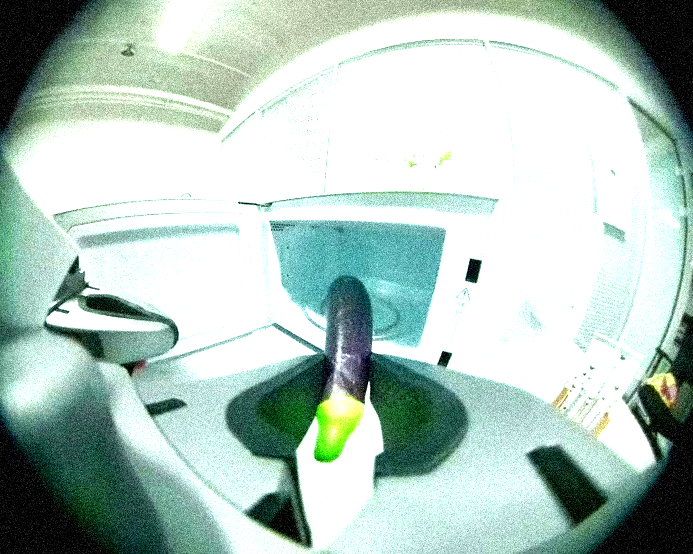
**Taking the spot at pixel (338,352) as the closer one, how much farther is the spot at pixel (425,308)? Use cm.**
roughly 26.1 centimeters

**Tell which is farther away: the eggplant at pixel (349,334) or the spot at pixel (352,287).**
the spot at pixel (352,287)

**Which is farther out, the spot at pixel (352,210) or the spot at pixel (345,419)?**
the spot at pixel (352,210)

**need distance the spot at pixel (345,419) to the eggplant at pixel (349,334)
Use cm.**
roughly 5.8 centimeters

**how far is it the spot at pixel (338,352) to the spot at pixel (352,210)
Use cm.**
roughly 15.1 centimeters

